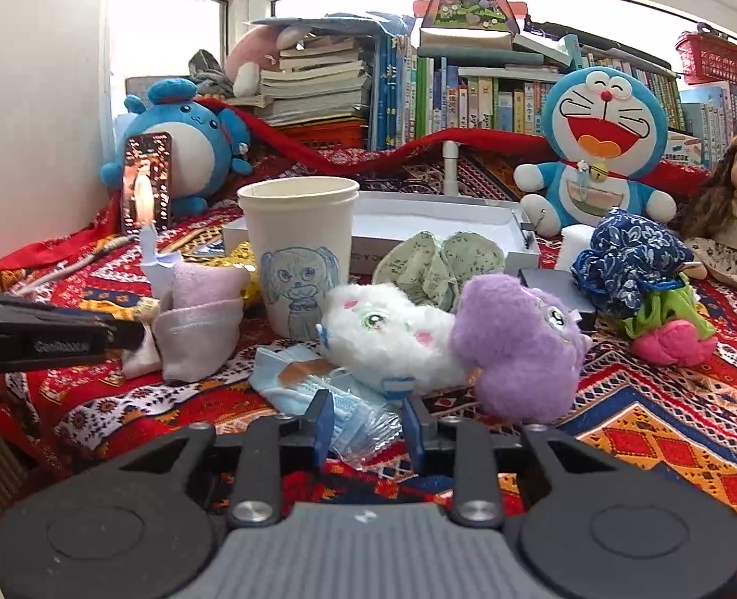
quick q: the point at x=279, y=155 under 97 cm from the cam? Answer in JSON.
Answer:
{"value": true}
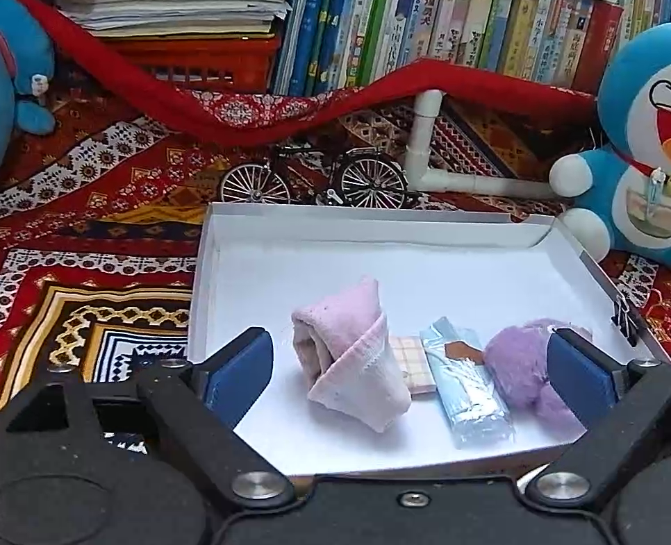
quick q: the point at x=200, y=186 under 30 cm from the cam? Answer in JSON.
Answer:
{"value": false}
